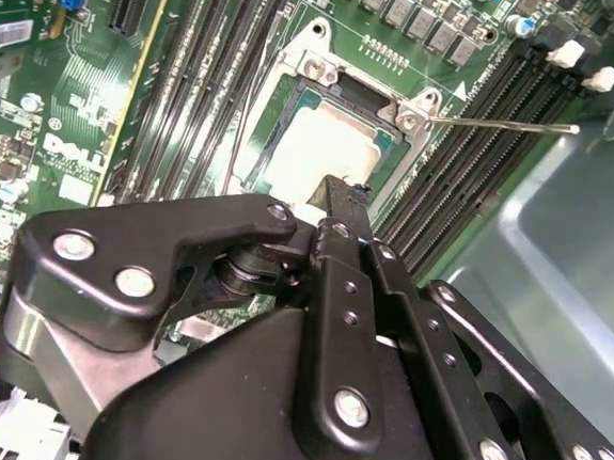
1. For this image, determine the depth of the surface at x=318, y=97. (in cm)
About 17.7 cm.
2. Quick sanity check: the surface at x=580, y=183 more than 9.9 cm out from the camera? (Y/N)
Y.
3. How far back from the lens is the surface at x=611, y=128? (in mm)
Close to 171 mm.
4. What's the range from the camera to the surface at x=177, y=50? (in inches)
Maybe 6.6 in.
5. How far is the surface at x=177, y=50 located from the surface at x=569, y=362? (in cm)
~18.8 cm
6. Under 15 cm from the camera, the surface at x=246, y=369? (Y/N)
Y.
